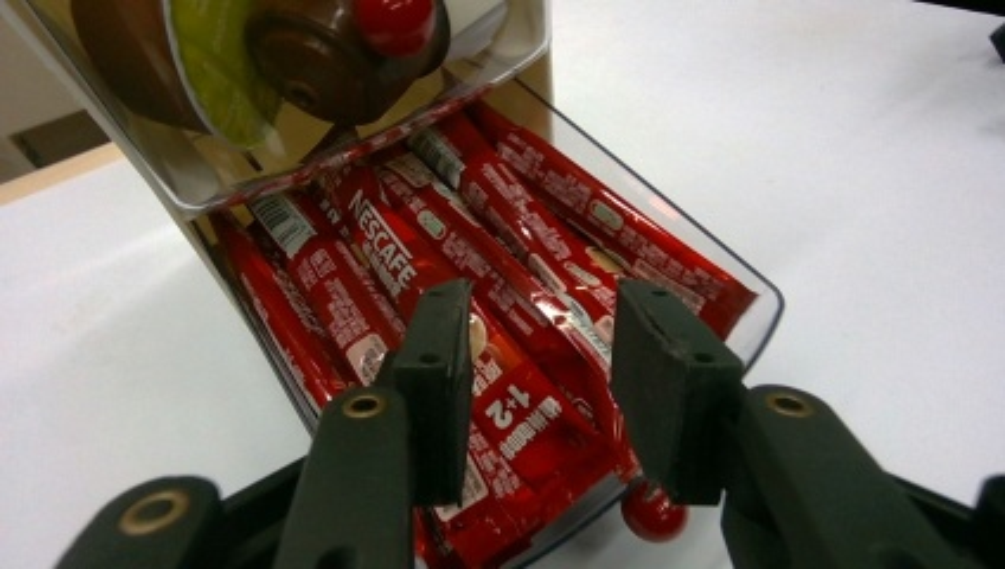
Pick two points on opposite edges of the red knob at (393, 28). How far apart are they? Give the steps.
Physical size ≈ 1.5 cm
Opposite edges: (361, 28), (432, 28)
Size in pixels = 432 − 361 = 71 px
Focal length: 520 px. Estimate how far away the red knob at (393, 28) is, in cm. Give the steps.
Distance = focal length × physical size ÷ size in pixels = 520 × 1.5 ÷ 71 = 11.0 cm
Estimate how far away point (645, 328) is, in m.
0.082
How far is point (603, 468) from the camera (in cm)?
12.4
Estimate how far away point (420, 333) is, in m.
0.081
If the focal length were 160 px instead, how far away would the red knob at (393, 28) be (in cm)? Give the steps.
Distance = focal length × physical size ÷ size in pixels = 160 × 1.5 ÷ 71 = 3.4 cm
